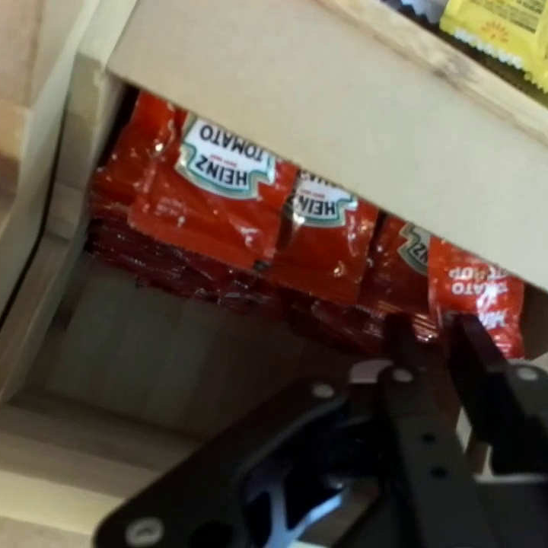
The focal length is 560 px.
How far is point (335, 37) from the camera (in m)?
0.131
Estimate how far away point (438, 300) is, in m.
0.165
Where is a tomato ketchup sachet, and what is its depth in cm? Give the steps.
Position in the image: (331, 219)
Edge pixels: (282, 225), (367, 251)
Apparent span = sqrt((367 - 282)^2 + (251 - 225)^2) = 89 px
Actual span: about 2.5 cm
Depth = focal length * actual span / apparent span = 560 * 2.5 / 89 = 15.7 cm
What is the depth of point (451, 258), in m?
0.163
